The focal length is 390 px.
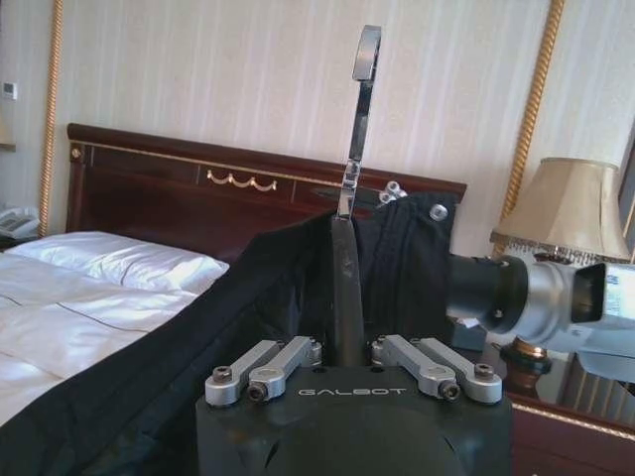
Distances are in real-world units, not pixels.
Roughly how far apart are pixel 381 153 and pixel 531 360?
1.000 meters

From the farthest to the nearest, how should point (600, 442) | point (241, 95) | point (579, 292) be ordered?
point (241, 95) → point (600, 442) → point (579, 292)

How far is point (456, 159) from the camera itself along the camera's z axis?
1.643 meters

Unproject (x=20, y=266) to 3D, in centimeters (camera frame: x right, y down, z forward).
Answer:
(-103.4, 7.9, 133.7)

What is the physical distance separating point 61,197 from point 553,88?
2453 mm

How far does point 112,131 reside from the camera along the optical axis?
1.939 metres

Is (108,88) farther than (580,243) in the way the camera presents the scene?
Yes

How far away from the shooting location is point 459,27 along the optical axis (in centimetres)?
159.2

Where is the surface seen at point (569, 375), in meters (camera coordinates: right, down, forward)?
(0.882, 0.468, 1.372)

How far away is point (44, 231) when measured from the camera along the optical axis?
2150 millimetres

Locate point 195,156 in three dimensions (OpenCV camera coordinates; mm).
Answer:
(-586, -414, 1850)

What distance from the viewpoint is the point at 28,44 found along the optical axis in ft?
6.863

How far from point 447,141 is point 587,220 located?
2.083 ft

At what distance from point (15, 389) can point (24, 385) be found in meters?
0.022

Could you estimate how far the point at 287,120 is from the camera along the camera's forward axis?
5.888ft

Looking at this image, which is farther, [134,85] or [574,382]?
[134,85]

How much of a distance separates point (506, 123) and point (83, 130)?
200.2cm

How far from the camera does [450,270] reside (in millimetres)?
319

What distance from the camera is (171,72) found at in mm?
1908

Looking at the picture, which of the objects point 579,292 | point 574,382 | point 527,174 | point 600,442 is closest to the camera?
point 579,292

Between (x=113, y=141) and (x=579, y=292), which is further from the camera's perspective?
(x=113, y=141)

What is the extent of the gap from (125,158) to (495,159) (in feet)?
5.700

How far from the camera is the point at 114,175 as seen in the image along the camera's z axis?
6.502ft
